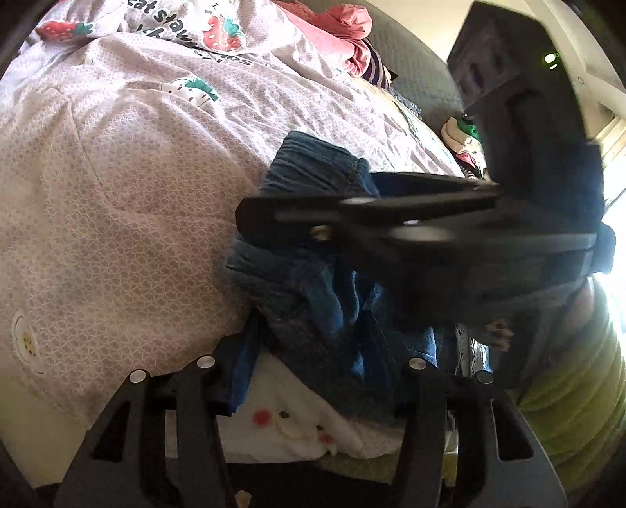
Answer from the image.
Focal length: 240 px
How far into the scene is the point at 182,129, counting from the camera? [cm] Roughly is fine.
Close to 11 centimetres.
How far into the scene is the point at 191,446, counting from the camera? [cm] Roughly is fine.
Close to 4 centimetres.
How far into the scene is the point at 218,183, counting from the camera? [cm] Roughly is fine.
Close to 12 centimetres.
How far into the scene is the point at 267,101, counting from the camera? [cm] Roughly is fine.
Close to 21 centimetres.
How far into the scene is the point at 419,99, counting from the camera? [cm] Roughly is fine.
Close to 154 centimetres.
